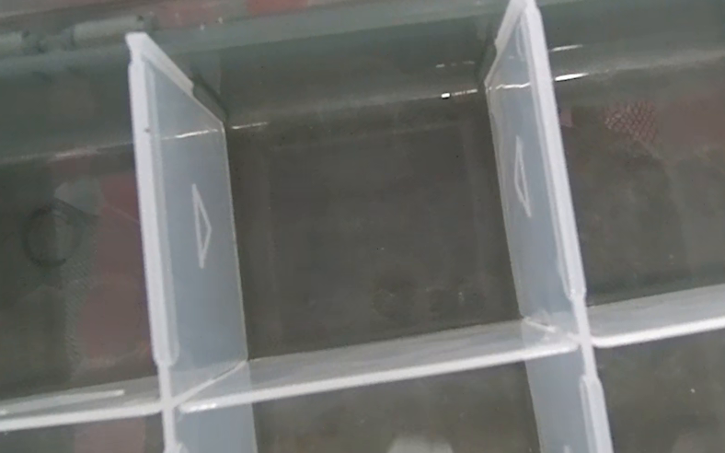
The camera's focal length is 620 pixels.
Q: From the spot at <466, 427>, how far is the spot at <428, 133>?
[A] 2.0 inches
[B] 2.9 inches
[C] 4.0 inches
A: [B] 2.9 inches
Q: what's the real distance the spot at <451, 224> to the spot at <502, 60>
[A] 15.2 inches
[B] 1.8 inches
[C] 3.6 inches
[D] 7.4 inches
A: [B] 1.8 inches
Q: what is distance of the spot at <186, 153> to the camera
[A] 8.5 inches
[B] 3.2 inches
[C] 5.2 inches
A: [C] 5.2 inches
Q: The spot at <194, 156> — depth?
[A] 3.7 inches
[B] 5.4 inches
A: [B] 5.4 inches
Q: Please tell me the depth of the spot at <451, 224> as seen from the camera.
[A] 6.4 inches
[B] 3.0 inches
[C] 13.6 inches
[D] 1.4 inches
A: [A] 6.4 inches
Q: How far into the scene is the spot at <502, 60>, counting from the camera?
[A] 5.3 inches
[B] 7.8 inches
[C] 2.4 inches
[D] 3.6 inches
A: [A] 5.3 inches
